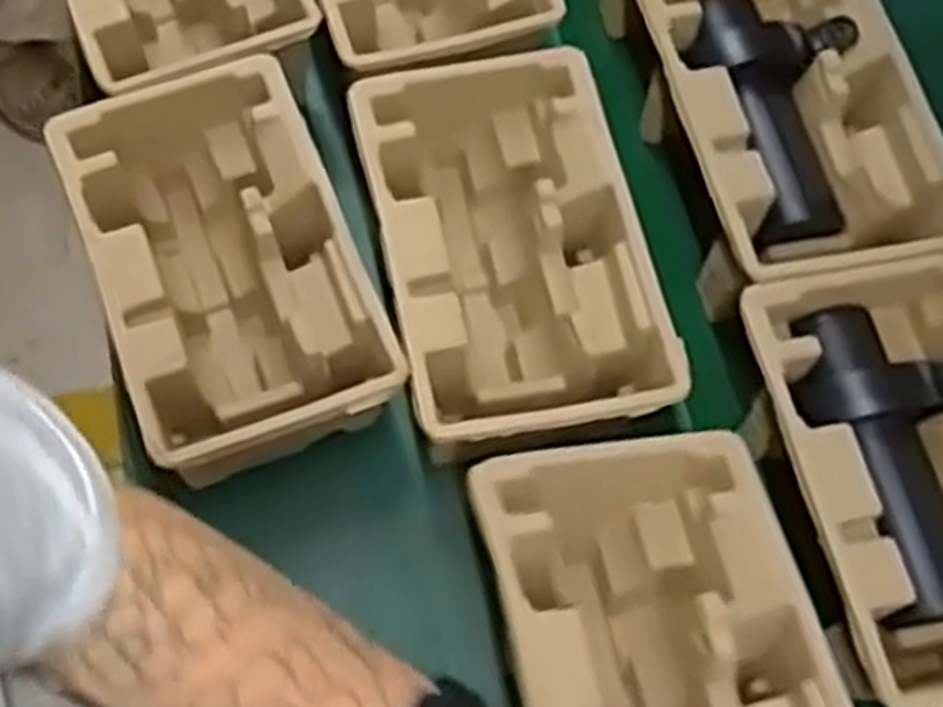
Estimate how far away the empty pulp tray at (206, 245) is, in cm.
69.5
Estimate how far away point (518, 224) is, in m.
0.64
